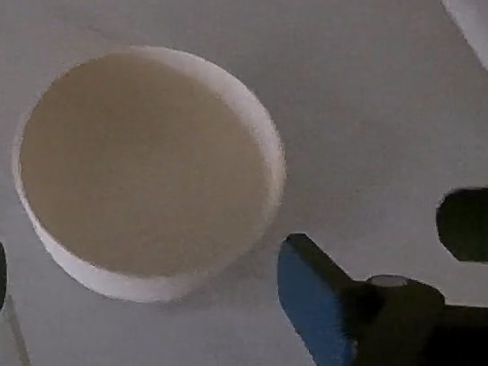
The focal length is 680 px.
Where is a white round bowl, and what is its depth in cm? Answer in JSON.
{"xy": [148, 160], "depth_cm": 30.4}
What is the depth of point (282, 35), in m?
0.398
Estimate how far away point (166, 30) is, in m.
0.396
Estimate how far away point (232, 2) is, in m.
0.410
